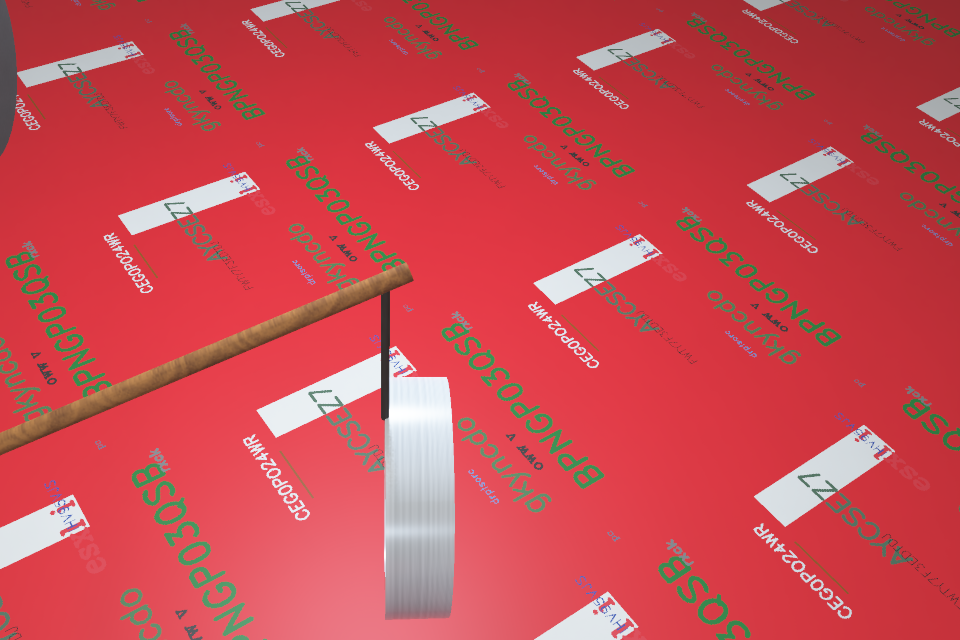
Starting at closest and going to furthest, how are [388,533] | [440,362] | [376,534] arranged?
[388,533] → [376,534] → [440,362]

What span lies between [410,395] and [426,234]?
19.13 inches

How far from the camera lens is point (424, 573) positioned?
0.37m

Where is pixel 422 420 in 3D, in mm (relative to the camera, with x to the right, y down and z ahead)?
(-21, 36, 377)

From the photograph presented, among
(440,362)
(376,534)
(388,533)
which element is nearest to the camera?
(388,533)

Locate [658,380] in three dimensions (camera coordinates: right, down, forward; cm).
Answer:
(13.0, 4.4, 76.8)

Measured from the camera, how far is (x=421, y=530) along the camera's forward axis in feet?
1.20

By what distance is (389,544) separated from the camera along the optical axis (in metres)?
0.36

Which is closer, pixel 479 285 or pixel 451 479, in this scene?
pixel 451 479

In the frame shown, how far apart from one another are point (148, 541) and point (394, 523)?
339mm

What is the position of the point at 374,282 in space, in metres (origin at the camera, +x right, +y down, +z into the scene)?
(-0.033, -0.012, 0.327)

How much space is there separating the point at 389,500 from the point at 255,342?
7.8 centimetres

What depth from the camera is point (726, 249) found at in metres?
0.88

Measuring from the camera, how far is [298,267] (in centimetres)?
82.6

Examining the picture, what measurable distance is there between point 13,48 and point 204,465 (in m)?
0.37

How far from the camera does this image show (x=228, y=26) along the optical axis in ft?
3.50

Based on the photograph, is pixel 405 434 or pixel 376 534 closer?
pixel 405 434

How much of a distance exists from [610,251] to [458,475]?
10.27 inches

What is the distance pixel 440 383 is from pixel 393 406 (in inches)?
0.96

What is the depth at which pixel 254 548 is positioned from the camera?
648 mm

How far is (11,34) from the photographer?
37.3 cm

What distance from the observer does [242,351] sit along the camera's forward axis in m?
0.32
